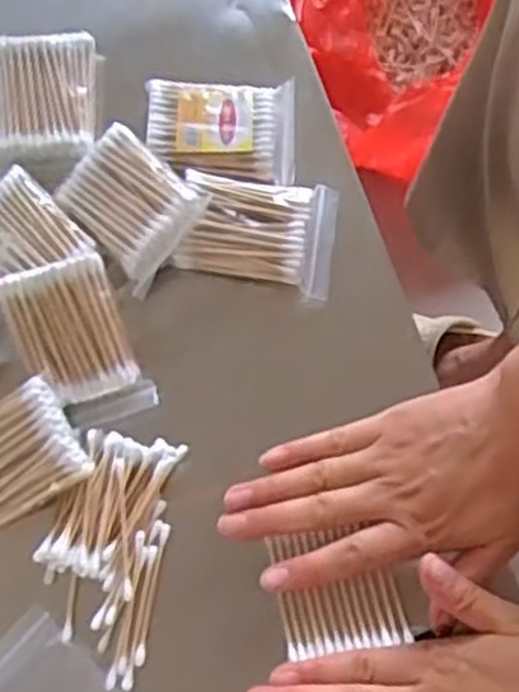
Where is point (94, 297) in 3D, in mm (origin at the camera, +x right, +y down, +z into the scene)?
(-86, -25, 490)

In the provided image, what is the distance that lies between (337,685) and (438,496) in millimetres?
105

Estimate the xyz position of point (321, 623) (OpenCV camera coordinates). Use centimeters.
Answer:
(3.2, 14.3, 46.2)

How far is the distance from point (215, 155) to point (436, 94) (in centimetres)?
43.9

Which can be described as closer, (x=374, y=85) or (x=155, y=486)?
(x=155, y=486)

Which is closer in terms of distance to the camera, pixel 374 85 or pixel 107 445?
pixel 107 445

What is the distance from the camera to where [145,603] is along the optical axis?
0.471 m

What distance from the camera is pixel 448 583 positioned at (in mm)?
432

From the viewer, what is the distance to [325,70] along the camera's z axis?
0.939 m

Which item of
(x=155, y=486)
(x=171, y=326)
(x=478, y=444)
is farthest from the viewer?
(x=171, y=326)

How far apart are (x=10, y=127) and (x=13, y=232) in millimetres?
68

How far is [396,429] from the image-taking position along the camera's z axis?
1.526 ft

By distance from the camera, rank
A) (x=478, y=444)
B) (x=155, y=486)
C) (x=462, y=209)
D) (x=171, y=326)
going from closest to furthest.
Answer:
(x=478, y=444)
(x=155, y=486)
(x=171, y=326)
(x=462, y=209)

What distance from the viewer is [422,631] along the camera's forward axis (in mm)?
455

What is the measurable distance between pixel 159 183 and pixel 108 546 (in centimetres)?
19.3

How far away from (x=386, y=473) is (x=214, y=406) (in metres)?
0.136

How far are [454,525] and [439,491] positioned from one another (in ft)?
0.060

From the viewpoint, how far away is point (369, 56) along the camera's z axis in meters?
0.985

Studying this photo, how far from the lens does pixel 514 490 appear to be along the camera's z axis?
425 millimetres

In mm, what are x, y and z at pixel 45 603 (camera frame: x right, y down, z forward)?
(-109, 132, 473)

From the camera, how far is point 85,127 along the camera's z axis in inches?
20.87

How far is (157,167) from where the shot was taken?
0.501 metres

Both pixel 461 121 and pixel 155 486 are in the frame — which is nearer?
pixel 155 486
